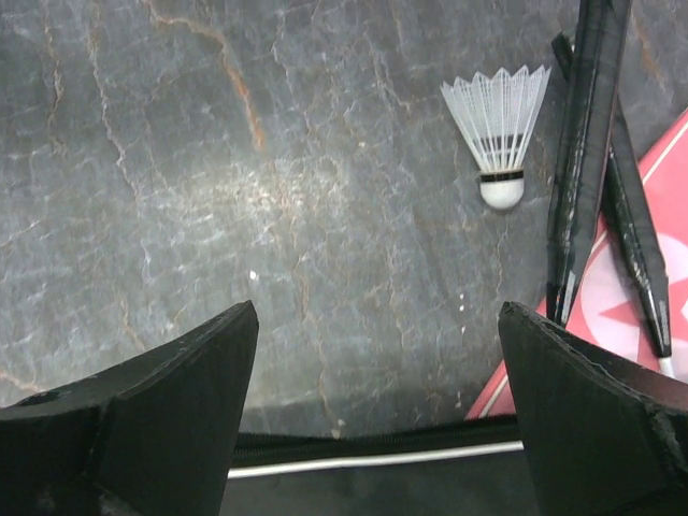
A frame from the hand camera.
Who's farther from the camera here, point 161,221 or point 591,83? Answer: point 161,221
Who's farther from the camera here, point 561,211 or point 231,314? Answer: point 561,211
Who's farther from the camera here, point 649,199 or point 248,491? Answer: point 649,199
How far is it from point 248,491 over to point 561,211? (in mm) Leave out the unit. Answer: 219
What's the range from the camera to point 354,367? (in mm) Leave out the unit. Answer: 290
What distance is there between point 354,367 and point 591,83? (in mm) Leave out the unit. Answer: 213
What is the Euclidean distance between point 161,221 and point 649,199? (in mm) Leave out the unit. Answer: 307
